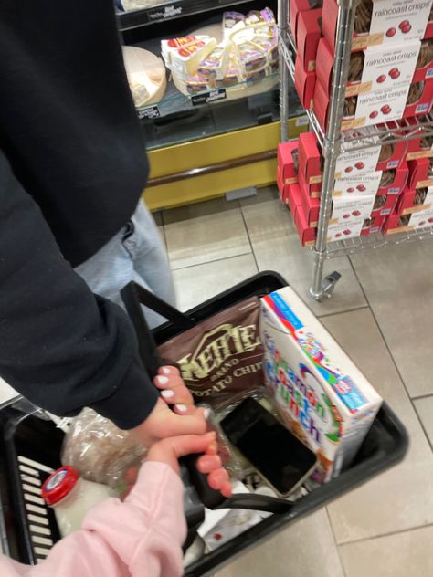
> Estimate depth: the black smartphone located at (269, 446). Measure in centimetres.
87.6 centimetres
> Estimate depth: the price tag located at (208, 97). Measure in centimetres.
144.4 centimetres
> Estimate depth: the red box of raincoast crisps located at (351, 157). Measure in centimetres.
114.6 centimetres
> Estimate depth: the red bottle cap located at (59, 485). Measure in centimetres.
76.3 centimetres
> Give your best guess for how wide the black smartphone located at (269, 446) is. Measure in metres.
0.070 metres
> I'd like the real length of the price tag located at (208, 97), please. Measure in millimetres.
83 millimetres
